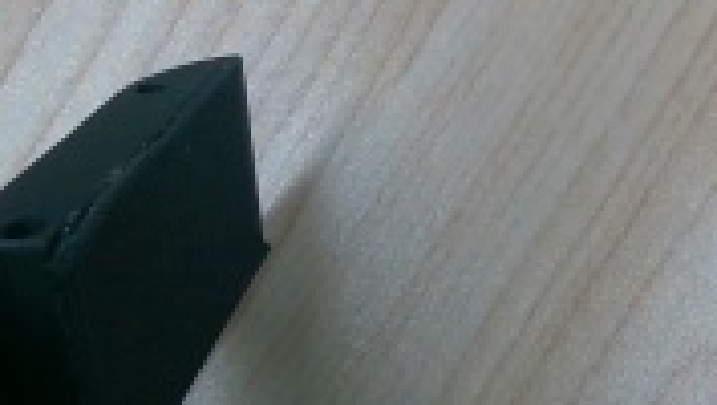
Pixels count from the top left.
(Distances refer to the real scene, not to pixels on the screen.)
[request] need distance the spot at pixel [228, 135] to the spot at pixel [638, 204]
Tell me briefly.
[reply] Roughly 4.7 centimeters in a straight line.
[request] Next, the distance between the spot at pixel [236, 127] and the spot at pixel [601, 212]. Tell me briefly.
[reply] Looks like 4.2 centimeters.
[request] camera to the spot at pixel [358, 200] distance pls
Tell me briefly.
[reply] Looks like 10.7 centimeters.
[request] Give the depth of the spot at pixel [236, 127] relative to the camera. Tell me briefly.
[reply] 9.1 centimeters from the camera.
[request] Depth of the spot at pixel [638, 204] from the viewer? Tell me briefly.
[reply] The camera is 10.0 centimeters from the spot at pixel [638, 204].
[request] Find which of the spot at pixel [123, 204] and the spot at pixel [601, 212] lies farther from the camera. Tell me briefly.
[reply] The spot at pixel [601, 212] sits farther back.
